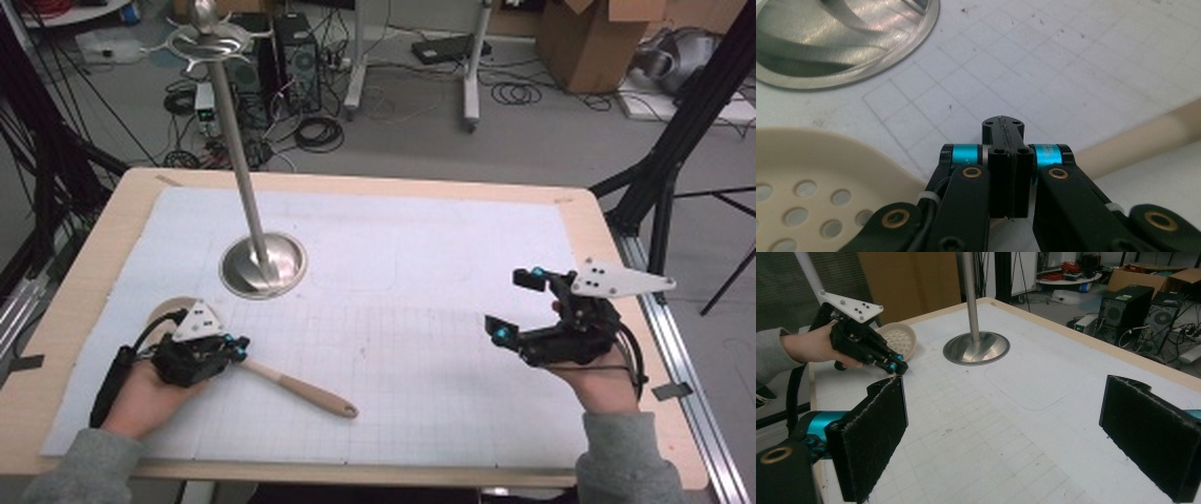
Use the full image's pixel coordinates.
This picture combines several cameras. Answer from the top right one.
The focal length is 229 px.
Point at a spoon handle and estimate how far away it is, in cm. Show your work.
Position in the image: (1134, 142)
Endpoints: (1137, 126), (1150, 157)
Size in pixels = sqrt((1150 - 1137)**2 + (157 - 126)**2) = 34 px
True size ~ 1.7 cm
Depth = focal length * true size / size in pixels = 229 * 1.7 / 34 = 11.5 cm
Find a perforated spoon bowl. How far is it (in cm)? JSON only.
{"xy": [819, 173], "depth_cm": 9.7}
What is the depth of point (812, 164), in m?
0.098
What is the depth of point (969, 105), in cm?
13.1
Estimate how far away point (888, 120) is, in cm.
12.8
